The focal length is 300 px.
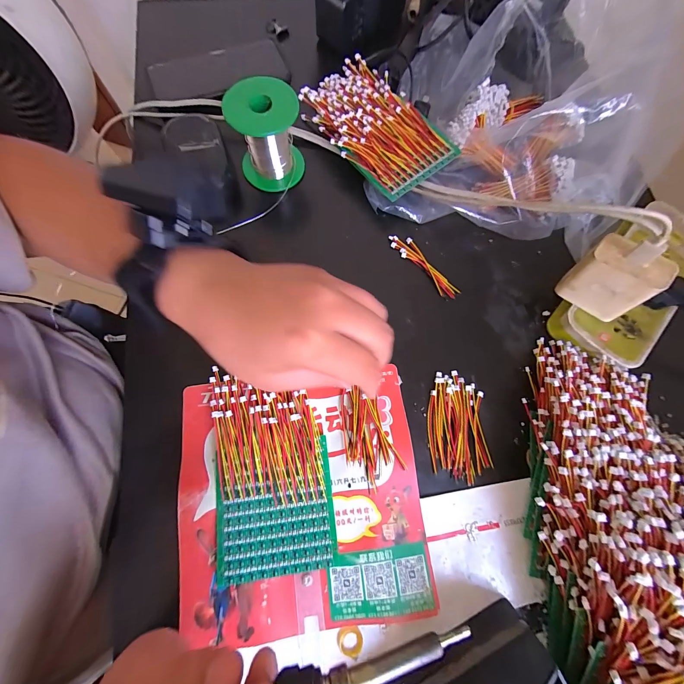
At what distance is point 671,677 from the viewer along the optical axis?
0.547 ft

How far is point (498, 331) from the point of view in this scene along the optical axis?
30.3 centimetres

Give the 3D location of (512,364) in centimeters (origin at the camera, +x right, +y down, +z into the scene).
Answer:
(16.9, 2.2, 29.5)

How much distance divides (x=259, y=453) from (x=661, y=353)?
436 mm

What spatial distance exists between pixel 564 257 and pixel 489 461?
0.23m

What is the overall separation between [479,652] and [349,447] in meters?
0.16

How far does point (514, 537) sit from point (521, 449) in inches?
2.85

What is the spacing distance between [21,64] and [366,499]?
0.61 metres

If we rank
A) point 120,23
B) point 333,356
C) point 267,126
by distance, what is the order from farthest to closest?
point 120,23 > point 267,126 > point 333,356

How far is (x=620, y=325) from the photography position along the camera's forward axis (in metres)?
0.28

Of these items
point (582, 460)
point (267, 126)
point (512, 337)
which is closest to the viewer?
point (582, 460)

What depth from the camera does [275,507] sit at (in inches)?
9.72

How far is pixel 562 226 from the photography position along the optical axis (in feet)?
1.04

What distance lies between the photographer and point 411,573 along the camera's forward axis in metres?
0.24

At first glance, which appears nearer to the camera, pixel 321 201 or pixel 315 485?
pixel 315 485

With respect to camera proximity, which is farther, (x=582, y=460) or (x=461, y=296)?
(x=461, y=296)

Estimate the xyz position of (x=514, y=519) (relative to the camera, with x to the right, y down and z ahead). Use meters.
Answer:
(0.148, 0.153, 0.256)

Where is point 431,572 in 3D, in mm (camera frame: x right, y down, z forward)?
(71, 184, 239)

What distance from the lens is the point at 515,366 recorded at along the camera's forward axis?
294 millimetres

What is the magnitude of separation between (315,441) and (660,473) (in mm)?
261

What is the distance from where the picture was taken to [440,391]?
0.28m

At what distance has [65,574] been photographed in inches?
8.80

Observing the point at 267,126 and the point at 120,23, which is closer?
the point at 267,126
